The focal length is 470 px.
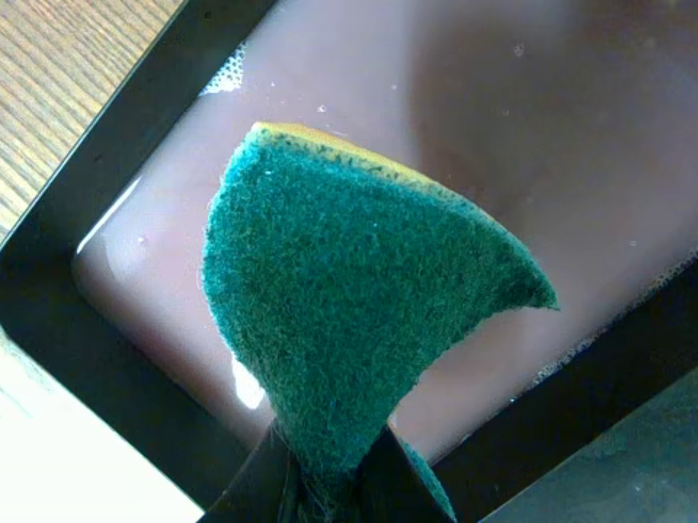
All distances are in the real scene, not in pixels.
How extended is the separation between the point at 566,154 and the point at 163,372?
0.616 feet

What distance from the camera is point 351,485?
0.248 feet

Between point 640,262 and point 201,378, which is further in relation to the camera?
point 201,378

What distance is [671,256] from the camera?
0.593 feet

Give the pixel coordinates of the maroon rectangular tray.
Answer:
[543,160]

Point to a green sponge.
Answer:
(354,291)

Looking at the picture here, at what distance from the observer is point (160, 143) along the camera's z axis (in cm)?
18.3

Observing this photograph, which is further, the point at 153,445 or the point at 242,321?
the point at 153,445

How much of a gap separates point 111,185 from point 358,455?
0.505 feet

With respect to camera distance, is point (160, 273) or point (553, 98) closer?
point (553, 98)

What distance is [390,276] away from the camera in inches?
2.57

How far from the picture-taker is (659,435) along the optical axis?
19.8 centimetres

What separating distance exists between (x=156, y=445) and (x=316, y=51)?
0.161 metres

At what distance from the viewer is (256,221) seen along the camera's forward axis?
0.063 metres

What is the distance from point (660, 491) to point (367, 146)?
0.190m

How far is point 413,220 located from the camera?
0.064 metres

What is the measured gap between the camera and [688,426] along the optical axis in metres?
0.196

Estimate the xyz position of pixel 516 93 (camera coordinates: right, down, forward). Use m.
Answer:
(0.060, -0.060, 0.172)

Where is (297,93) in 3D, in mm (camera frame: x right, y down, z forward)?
(-20, -63, 177)
